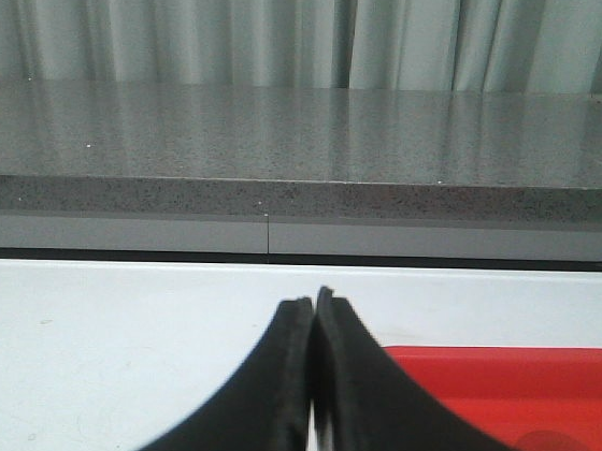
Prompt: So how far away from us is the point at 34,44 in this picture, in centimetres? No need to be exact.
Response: about 111 cm

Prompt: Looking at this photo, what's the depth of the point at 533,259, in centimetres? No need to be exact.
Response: about 58 cm

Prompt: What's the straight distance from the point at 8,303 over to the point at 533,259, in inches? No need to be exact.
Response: about 21 in

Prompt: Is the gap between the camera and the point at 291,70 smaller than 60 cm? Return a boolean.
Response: false

